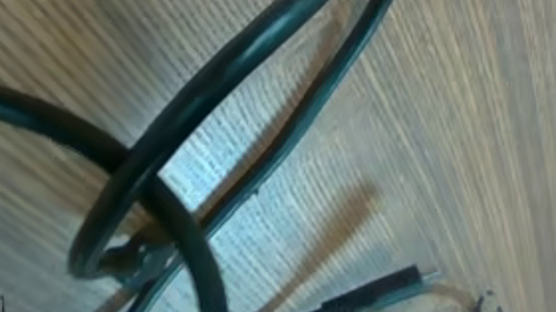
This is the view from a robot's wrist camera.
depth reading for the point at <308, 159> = 0.208 metres
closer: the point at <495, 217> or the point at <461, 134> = The point at <461, 134>
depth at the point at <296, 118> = 0.193 metres
